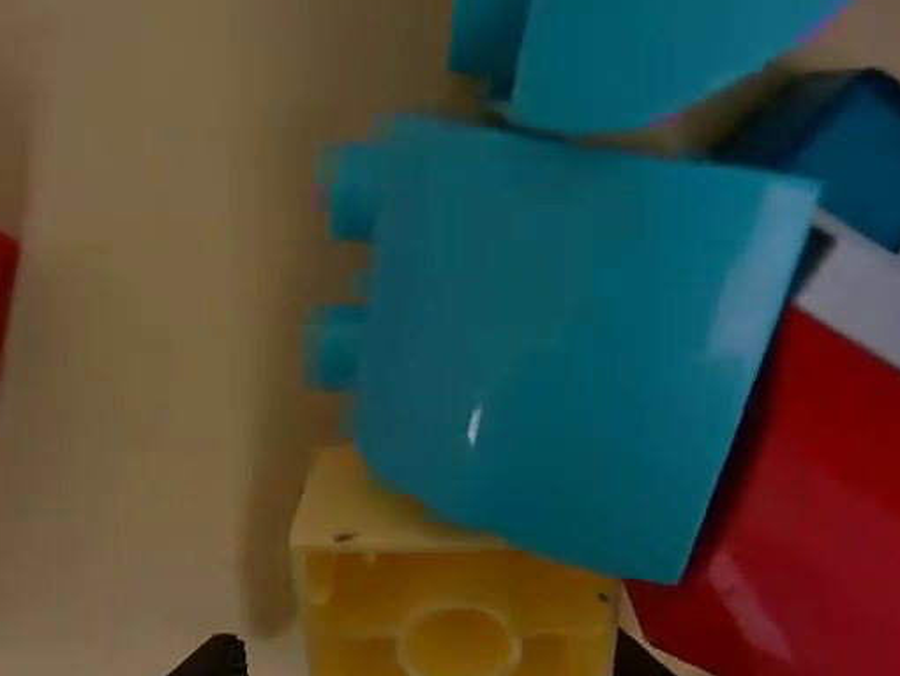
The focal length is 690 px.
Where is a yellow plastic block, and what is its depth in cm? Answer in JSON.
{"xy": [463, 648], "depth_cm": 7.4}
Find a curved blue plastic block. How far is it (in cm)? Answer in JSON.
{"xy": [577, 57], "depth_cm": 4.5}
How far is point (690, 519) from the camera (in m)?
0.057
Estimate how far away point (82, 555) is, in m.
0.103
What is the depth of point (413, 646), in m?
0.074
